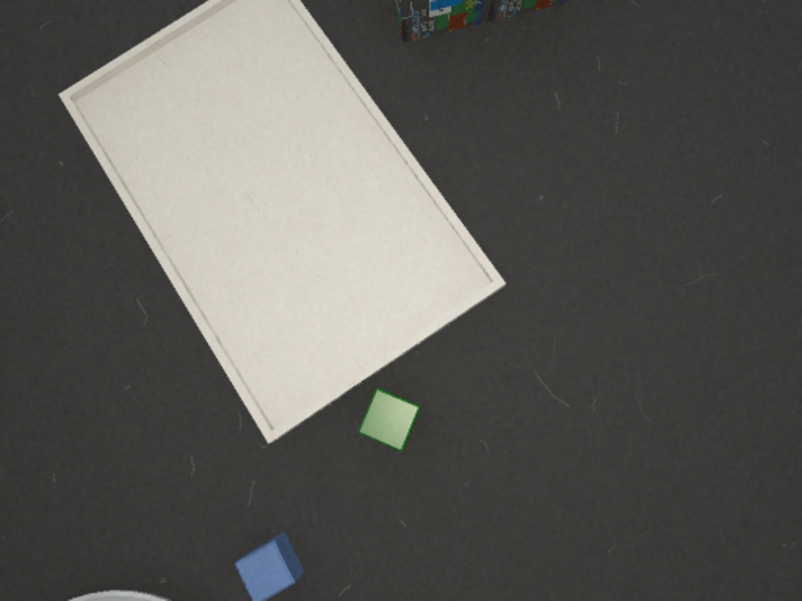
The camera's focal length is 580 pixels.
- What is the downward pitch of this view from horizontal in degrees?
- 79 degrees
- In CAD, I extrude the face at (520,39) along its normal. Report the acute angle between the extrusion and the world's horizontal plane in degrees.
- 90 degrees
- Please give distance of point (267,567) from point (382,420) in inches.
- 4.2 inches
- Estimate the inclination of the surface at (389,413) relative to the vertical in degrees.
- 90 degrees
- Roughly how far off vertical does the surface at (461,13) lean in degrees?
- 0 degrees
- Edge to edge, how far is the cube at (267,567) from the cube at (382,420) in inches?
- 3.1 inches
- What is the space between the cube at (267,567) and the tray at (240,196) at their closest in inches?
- 2.2 inches
